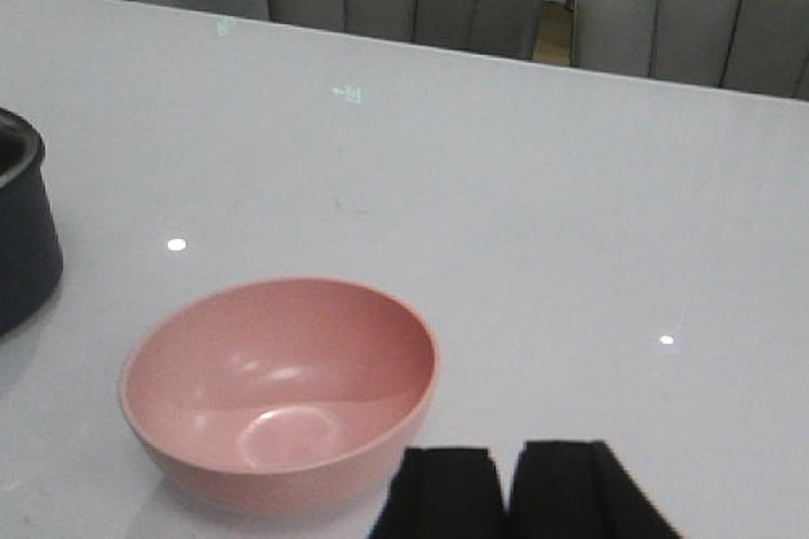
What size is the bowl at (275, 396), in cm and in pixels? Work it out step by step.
True size ≈ 13.3 cm
Edge pixels: (124, 410), (435, 382)
Apparent size = √((435 − 124)² + (410 − 382)²) = 312 px
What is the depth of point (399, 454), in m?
0.342
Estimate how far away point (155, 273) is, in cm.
50.3
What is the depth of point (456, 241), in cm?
56.4
